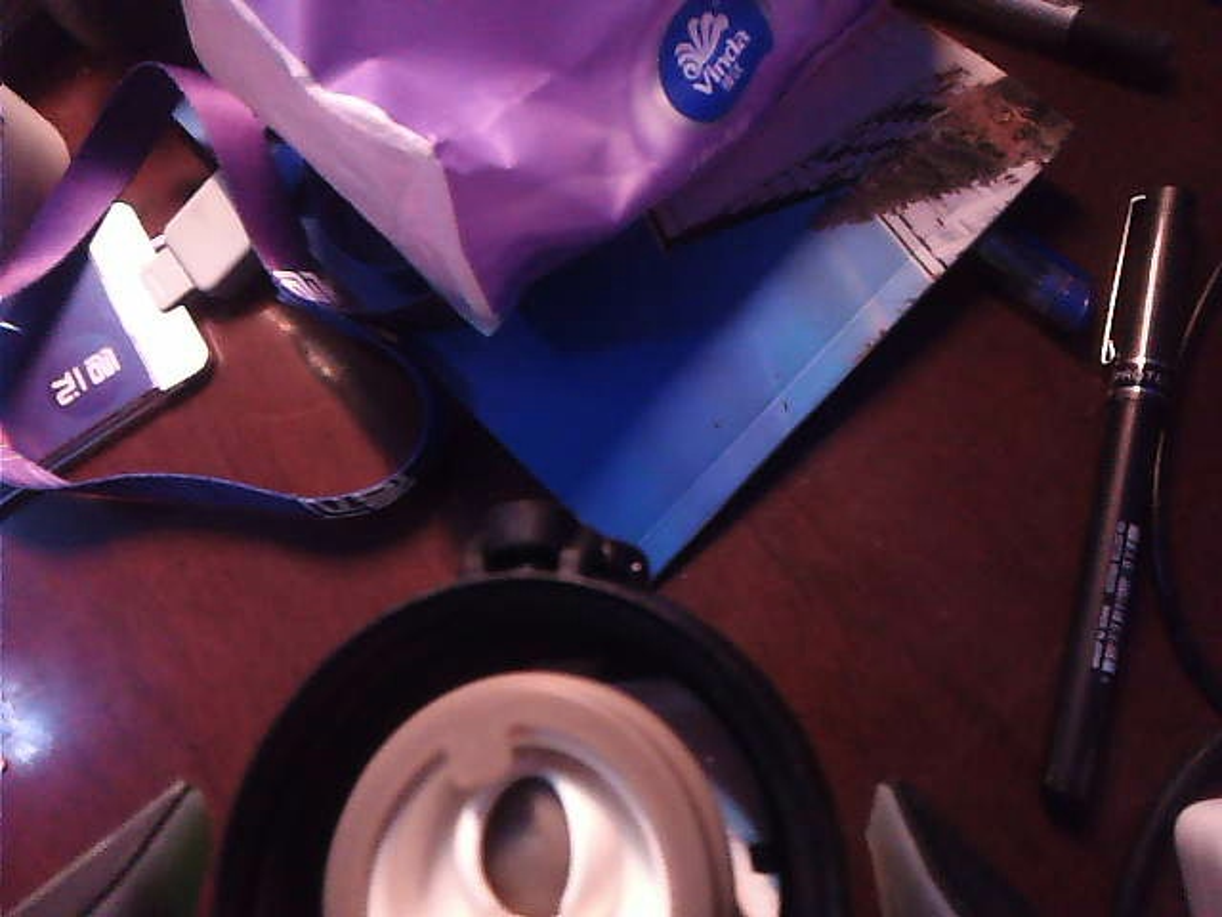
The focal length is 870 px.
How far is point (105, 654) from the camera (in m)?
0.22
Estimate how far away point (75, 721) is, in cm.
21.5
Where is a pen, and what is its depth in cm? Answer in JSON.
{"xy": [1148, 310], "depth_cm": 19.4}
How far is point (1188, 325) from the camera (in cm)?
19.6
